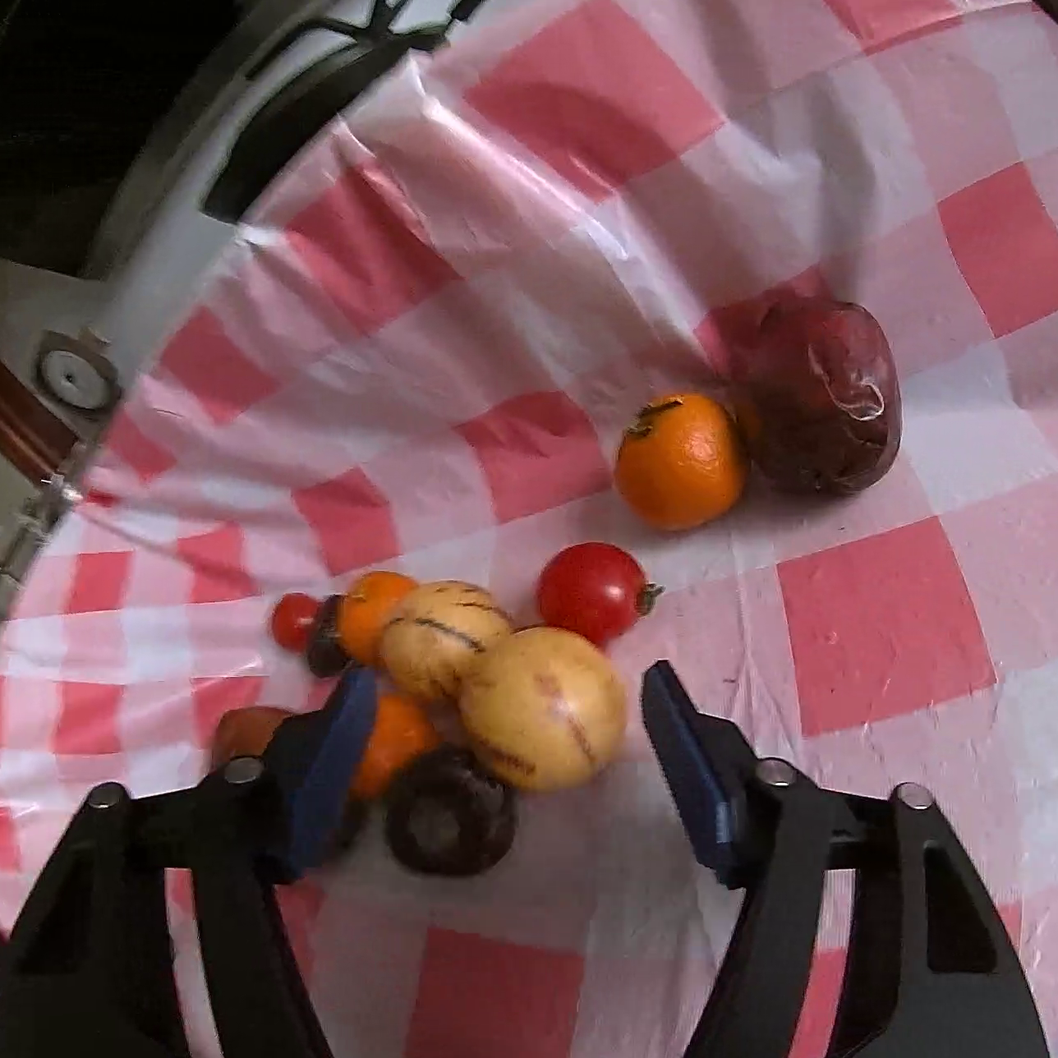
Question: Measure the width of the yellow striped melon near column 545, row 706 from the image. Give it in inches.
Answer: Approx. 1.7 inches

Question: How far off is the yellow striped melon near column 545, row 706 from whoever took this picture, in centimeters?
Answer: Approx. 11.7 centimeters

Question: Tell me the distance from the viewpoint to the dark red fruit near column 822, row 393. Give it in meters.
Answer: Approx. 0.111 meters

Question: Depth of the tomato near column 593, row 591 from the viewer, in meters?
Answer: Approx. 0.148 meters

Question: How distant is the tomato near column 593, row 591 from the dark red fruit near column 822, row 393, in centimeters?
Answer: Approx. 8.7 centimeters

